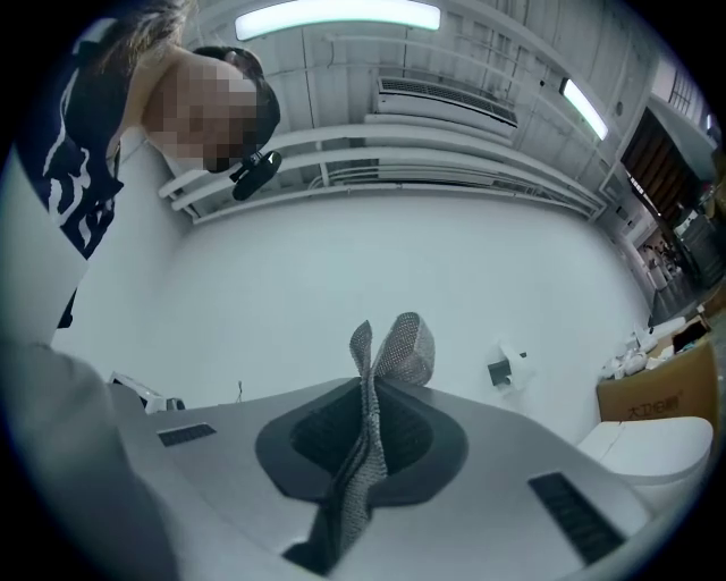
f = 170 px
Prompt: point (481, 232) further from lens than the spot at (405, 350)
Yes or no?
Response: Yes.

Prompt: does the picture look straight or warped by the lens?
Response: warped, like a fisheye, with dark corners

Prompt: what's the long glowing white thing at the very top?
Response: a ceiling light

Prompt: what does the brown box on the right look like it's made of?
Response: it looks like it's made of cardboard.

